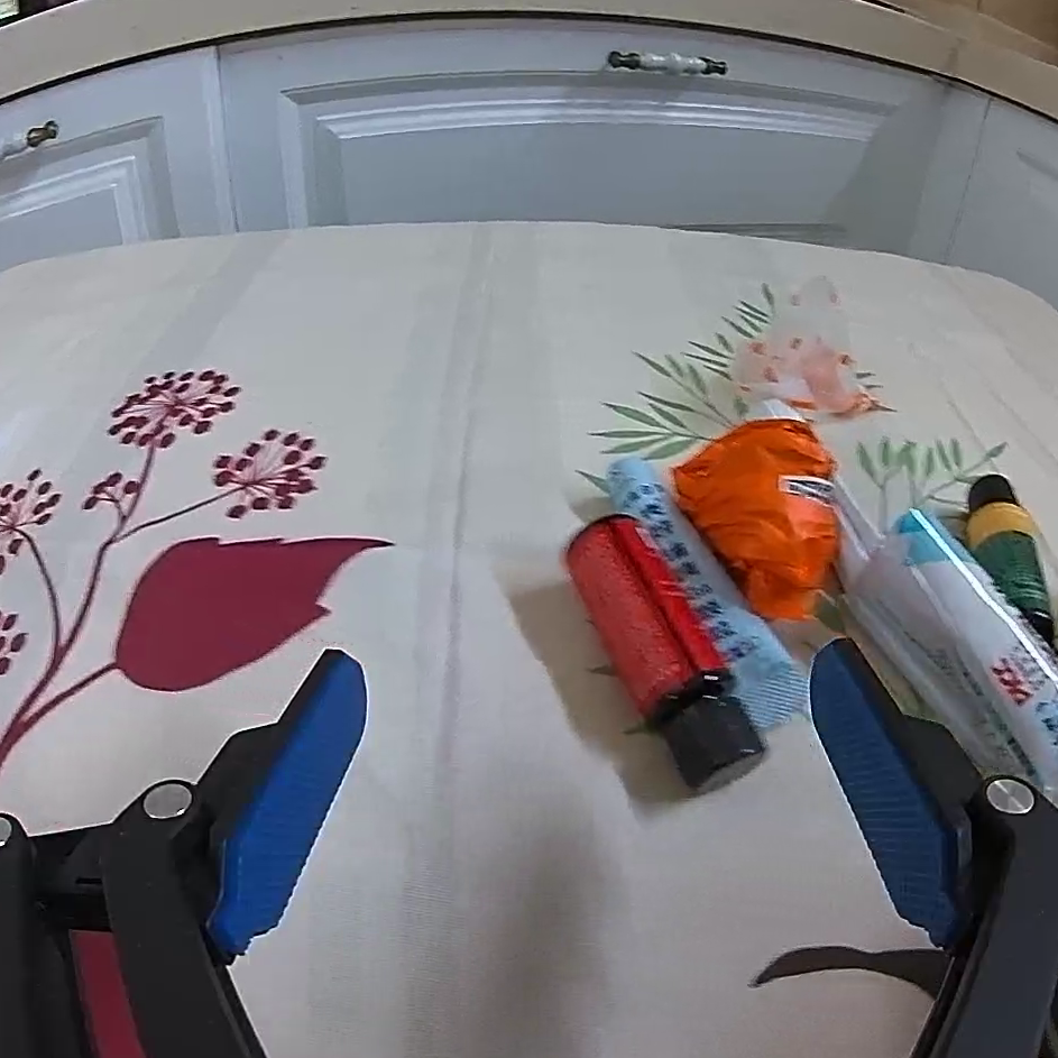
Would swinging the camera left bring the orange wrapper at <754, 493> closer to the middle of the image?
no
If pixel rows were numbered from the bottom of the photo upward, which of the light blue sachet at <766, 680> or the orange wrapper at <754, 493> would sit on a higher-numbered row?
the orange wrapper
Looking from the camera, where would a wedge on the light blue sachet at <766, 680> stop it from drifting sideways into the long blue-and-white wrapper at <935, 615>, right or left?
right
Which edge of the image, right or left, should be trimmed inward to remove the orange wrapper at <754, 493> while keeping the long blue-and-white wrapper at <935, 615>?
left
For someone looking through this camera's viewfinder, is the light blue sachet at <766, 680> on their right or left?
right
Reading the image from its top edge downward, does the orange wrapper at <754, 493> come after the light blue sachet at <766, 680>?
no
